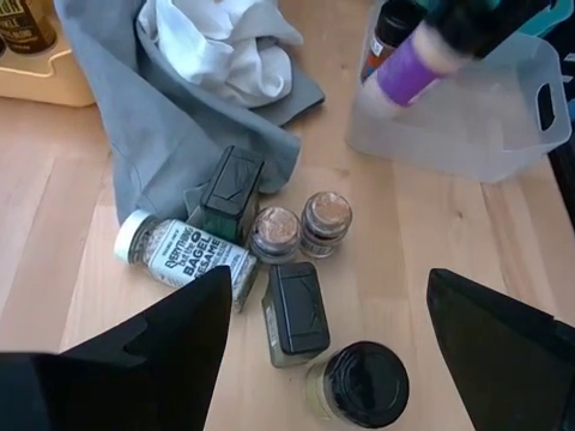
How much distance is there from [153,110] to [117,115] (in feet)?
0.105

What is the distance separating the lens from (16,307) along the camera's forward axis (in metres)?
0.300

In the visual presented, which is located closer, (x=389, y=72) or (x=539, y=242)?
(x=389, y=72)

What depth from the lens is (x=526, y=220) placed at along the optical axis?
393mm

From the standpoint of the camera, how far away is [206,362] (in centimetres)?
8.6

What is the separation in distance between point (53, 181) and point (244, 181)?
196 mm

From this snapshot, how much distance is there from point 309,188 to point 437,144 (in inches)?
5.02

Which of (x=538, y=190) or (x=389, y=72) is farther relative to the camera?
(x=538, y=190)

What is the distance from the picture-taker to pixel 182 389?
74 millimetres

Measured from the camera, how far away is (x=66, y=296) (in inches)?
12.14

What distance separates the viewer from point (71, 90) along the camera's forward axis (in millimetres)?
358

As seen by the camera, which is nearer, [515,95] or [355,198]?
[355,198]

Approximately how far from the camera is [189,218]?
12.39 inches

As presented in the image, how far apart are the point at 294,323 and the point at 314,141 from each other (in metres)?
0.221

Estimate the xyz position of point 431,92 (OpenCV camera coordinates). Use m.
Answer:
(0.169, -0.144, 0.456)

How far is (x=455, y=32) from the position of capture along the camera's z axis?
10.96 inches

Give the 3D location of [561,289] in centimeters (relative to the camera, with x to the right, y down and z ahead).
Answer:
(25.9, 7.0, 36.4)

